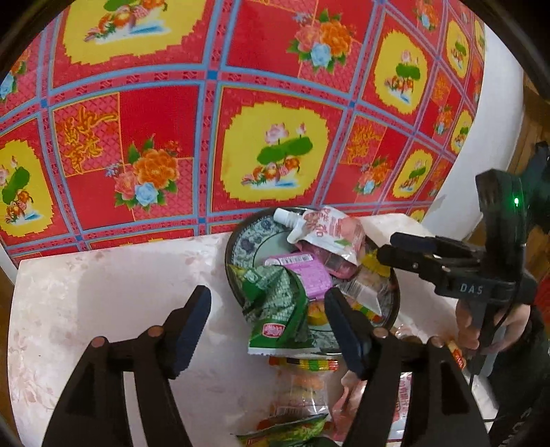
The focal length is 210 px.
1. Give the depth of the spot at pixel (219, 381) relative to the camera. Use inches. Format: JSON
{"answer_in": 4.4}
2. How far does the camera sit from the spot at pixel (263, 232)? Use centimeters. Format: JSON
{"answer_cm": 22.1}
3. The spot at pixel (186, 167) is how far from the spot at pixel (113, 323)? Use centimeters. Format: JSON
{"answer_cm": 14.5}
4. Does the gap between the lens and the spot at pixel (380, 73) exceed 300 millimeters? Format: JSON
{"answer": false}
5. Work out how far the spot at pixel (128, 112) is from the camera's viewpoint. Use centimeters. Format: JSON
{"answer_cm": 11.6}
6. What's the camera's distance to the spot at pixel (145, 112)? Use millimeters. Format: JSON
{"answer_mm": 122}
